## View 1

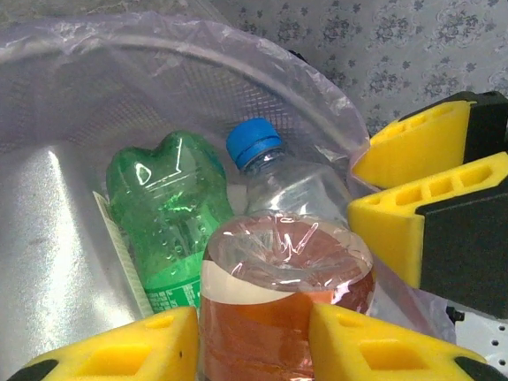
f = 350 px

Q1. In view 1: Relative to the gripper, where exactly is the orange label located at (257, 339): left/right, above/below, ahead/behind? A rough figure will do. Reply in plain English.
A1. For the jaws to reach the orange label located at (257, 339), they need to travel 1 millimetre right, 5 millimetres down and 0 millimetres back.

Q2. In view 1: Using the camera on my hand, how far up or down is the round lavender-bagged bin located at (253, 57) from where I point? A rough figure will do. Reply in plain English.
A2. According to the wrist camera, the round lavender-bagged bin located at (253, 57) sits relative to the claw's center line at 59 millimetres up.

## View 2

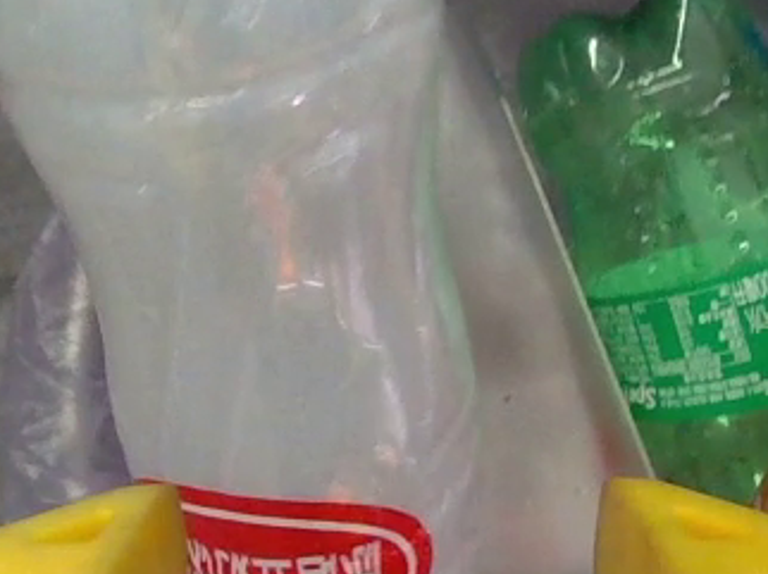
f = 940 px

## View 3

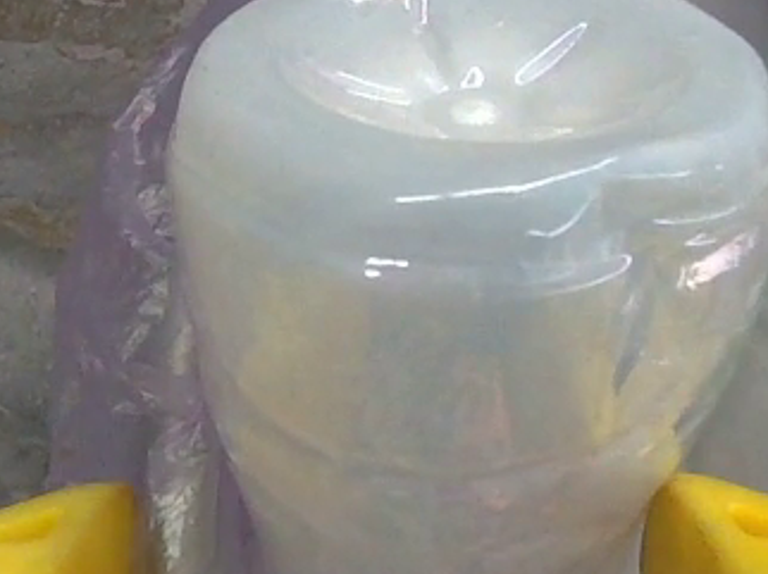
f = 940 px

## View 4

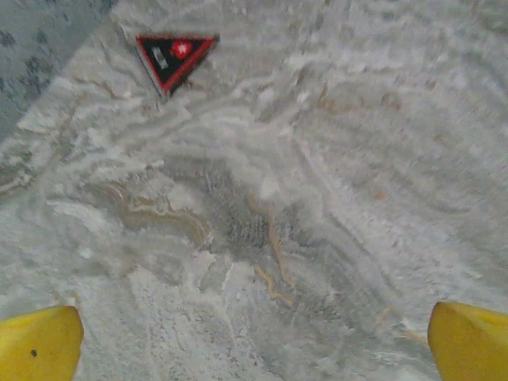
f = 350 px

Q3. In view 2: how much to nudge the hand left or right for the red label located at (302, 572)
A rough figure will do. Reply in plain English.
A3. The arm's lateral step to align the jaws with the red label located at (302, 572) is 11 millimetres left.

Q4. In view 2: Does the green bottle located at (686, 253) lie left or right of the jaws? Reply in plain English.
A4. Relative to the gripper, the green bottle located at (686, 253) is on the right.

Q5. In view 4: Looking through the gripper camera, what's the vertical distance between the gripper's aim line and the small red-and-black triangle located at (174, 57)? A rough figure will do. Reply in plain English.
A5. For the arm to point straight at the small red-and-black triangle located at (174, 57), its up/down shift in the gripper's own frame is 53 millimetres up.

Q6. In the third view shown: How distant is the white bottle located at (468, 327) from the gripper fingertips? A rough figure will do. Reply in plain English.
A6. From the end effector fingertips to the white bottle located at (468, 327) it is 30 millimetres.

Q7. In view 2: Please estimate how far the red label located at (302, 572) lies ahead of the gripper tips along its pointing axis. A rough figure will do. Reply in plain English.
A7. The fingertips would come level with the red label located at (302, 572) after a forward move of 22 millimetres.

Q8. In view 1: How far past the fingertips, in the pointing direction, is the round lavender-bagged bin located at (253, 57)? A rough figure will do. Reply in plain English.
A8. Projected onto the approach axis, the distance from the fingertips to the round lavender-bagged bin located at (253, 57) comes to 113 millimetres.

